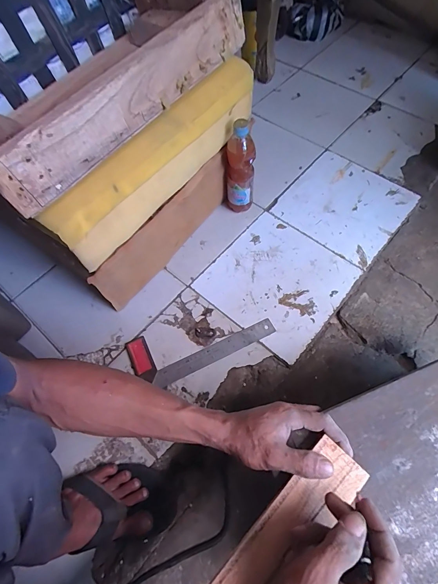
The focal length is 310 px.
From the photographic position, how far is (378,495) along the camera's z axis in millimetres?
333

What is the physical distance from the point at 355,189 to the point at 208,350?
0.59 m

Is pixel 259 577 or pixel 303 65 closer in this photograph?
pixel 259 577

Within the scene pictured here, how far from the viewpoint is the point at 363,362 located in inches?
25.08

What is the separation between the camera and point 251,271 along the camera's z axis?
2.417 ft

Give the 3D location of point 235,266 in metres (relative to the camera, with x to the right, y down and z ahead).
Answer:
(0.039, -0.061, 0.743)

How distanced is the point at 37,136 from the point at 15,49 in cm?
25.2

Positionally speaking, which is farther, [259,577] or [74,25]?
[74,25]

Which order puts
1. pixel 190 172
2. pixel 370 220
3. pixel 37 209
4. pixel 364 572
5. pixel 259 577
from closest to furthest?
1. pixel 364 572
2. pixel 259 577
3. pixel 37 209
4. pixel 190 172
5. pixel 370 220

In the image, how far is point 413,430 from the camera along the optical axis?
0.36 m

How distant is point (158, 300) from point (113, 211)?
25.2 cm

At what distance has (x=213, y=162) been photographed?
2.243ft

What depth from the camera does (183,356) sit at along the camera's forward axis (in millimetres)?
650

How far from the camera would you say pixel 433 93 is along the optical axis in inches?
38.70

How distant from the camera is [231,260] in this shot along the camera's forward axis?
0.75 metres

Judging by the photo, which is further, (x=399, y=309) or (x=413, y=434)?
(x=399, y=309)

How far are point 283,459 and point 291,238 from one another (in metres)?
0.55

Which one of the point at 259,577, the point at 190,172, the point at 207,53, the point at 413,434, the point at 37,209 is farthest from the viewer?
the point at 190,172

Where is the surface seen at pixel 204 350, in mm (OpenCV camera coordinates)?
(-30, 126, 653)

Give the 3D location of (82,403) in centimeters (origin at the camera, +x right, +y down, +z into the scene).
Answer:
(-15.8, 12.8, 35.3)

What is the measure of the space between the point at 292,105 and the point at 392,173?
0.40 m

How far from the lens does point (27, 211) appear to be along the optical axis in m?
0.41

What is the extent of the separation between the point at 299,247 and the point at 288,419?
49.4cm
